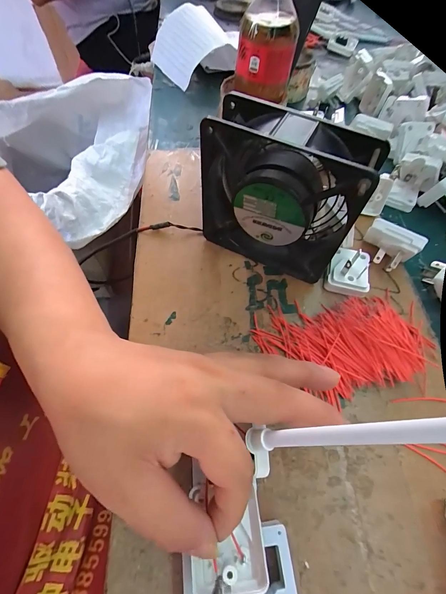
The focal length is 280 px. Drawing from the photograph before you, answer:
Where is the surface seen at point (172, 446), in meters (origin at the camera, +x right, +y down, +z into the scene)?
(-0.023, 0.068, 0.130)

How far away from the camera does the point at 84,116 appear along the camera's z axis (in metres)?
0.55

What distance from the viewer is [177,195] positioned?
31.6 centimetres

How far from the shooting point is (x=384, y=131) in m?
0.34

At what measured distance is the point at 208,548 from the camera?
0.460ft

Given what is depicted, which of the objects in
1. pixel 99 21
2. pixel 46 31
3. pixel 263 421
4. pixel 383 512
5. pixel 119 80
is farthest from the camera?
pixel 46 31

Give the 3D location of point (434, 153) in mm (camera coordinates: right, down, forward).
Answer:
(221, -150, 296)

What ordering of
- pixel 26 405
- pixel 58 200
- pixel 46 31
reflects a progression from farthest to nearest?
1. pixel 46 31
2. pixel 58 200
3. pixel 26 405

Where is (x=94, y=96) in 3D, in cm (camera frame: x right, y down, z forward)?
(-22.6, -35.4, 50.0)

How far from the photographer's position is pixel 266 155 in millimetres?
201

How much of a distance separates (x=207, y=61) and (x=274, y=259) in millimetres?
375

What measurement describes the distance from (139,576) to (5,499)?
11.3cm

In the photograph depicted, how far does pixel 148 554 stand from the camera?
0.564 ft

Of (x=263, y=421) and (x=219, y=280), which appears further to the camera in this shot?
(x=219, y=280)

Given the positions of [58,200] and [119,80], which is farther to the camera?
[119,80]

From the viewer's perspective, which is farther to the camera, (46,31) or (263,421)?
(46,31)

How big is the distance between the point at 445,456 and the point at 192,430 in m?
0.19

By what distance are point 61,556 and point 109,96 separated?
2.061 ft

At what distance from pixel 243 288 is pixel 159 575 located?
205 millimetres

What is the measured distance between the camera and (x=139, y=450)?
12.8 centimetres

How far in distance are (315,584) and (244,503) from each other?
0.08 metres

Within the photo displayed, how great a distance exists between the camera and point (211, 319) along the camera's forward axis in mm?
247

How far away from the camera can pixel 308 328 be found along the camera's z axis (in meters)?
0.24
